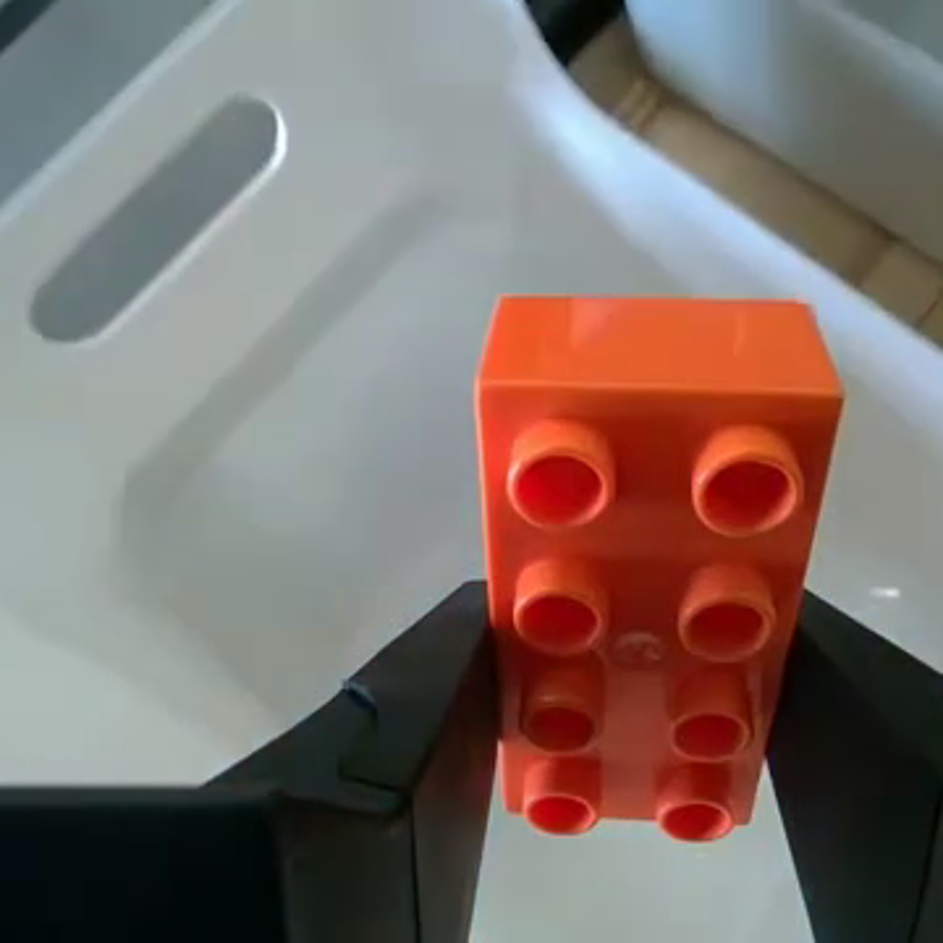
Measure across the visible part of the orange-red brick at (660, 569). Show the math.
Actual size ≈ 3.1 cm
Endpoints: (488, 567), (802, 572)
Apparent size = √((802 − 488)² + (572 − 567)²) = 314 px
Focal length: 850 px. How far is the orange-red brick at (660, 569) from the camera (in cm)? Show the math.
Distance = focal length × actual size ÷ apparent size = 850 × 3.1 ÷ 314 = 8.4 cm
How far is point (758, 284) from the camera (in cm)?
15.2
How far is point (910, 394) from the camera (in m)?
0.144
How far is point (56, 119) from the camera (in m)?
1.304
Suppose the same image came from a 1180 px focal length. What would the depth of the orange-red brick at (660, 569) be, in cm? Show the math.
Distance = focal length × actual size ÷ apparent size = 1180 × 3.1 ÷ 314 = 11.6 cm
